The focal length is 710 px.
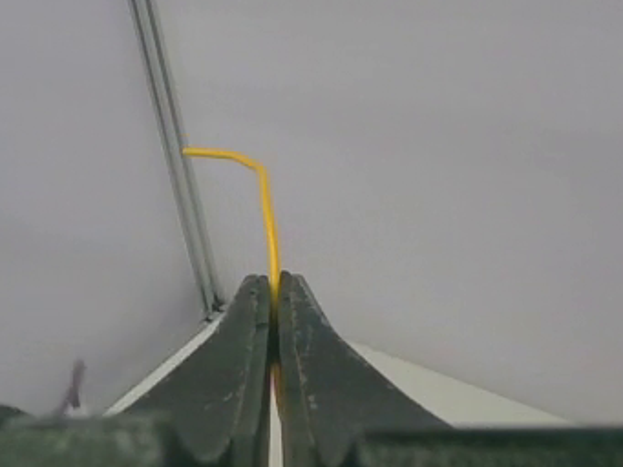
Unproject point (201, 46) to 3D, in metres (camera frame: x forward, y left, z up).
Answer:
(0.996, 0.156, 0.266)

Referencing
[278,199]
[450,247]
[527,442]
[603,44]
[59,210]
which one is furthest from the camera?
[278,199]

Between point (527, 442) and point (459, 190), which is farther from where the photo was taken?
point (459, 190)

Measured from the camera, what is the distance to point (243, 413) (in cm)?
8.0

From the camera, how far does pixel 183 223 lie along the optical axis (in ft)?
3.939

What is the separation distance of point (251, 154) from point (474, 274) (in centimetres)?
36.6

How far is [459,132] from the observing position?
822 mm

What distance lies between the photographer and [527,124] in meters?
0.766

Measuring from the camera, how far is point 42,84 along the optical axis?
3.036 feet

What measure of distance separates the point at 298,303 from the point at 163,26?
0.979 metres

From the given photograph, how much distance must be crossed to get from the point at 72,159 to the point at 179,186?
8.31 inches

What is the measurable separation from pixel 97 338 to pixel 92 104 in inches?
14.46

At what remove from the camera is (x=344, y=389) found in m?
0.087

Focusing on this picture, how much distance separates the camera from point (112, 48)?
39.41 inches

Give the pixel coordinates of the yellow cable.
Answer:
(265, 205)

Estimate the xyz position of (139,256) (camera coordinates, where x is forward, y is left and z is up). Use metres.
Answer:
(1.142, 0.278, -0.036)

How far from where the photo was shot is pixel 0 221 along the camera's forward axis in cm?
92.5

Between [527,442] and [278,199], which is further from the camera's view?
[278,199]
